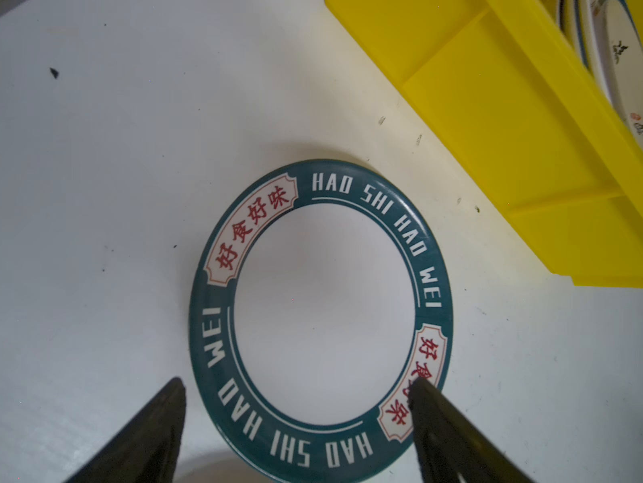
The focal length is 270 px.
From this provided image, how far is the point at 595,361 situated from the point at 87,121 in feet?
1.589

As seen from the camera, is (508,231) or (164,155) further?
(508,231)

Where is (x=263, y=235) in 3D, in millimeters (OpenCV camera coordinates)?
(-37, -4, 164)

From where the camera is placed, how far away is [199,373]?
0.429 ft

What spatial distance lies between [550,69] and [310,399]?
0.761ft

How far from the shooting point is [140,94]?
0.149 metres

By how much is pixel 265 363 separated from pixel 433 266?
13.8 centimetres

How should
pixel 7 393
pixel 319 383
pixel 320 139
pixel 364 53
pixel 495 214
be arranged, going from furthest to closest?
pixel 495 214 > pixel 364 53 > pixel 320 139 > pixel 319 383 > pixel 7 393

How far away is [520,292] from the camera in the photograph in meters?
0.278

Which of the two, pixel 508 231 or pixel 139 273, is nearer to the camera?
pixel 139 273

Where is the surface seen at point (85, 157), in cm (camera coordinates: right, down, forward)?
(-12.7, -4.2, 13.3)

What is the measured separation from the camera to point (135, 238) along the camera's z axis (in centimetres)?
13.9

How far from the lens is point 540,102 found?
0.187 m

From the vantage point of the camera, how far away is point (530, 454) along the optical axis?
0.254 meters

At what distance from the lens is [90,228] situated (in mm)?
130

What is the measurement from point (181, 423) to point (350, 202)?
0.151 metres

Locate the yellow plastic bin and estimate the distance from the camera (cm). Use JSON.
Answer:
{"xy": [517, 138], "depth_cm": 21.5}

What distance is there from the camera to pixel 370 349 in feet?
0.649
